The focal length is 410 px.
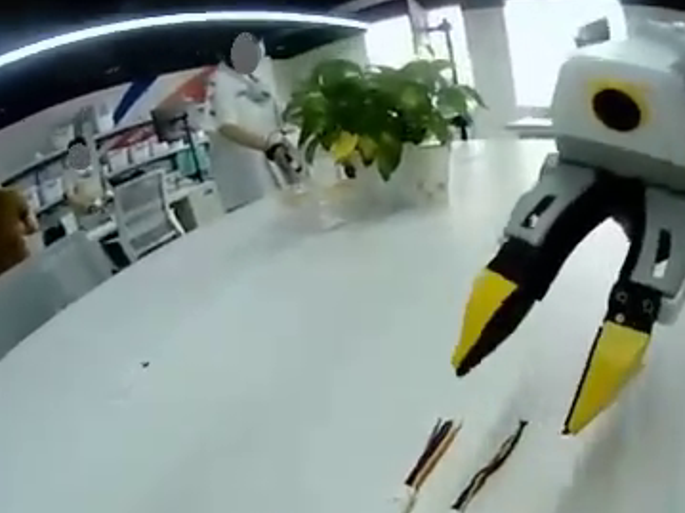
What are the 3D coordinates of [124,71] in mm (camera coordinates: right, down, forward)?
(-3026, -2672, 4519)

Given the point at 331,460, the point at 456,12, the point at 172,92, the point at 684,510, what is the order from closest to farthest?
the point at 684,510
the point at 331,460
the point at 456,12
the point at 172,92

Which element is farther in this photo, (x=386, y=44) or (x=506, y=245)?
(x=386, y=44)

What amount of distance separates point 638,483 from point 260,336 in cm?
37.5

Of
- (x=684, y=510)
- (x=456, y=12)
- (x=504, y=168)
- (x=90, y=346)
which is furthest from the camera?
(x=456, y=12)

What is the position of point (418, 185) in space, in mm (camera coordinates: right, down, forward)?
(141, -138, 759)

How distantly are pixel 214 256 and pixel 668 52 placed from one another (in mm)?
811

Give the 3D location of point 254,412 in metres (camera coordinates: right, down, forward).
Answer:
(-0.075, 0.122, 0.304)

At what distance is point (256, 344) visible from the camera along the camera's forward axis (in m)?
0.41

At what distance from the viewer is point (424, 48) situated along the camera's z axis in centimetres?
197.9

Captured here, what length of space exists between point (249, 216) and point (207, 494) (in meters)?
0.97

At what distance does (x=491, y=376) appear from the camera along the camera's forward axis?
275 millimetres

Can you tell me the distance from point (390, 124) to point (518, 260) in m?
0.59

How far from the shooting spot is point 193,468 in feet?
0.84

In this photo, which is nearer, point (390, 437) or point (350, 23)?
point (390, 437)

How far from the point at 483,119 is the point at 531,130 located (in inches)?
93.58

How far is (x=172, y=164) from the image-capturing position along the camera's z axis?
15.598 ft

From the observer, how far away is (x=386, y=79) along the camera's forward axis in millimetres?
696

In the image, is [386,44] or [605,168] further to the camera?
[386,44]

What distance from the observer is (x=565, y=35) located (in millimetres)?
3978

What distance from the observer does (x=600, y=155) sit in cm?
16.4

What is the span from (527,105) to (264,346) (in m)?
5.20

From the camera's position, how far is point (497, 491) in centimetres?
18.1
